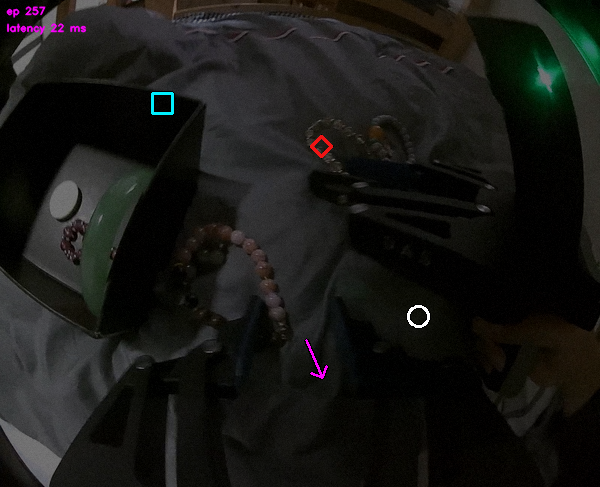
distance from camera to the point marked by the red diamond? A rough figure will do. ~16 cm
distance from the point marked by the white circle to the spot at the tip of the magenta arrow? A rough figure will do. ~7 cm
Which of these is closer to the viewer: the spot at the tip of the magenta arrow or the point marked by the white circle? The spot at the tip of the magenta arrow
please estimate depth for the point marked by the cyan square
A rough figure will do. ~9 cm
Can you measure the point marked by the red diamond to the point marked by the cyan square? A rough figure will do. ~11 cm
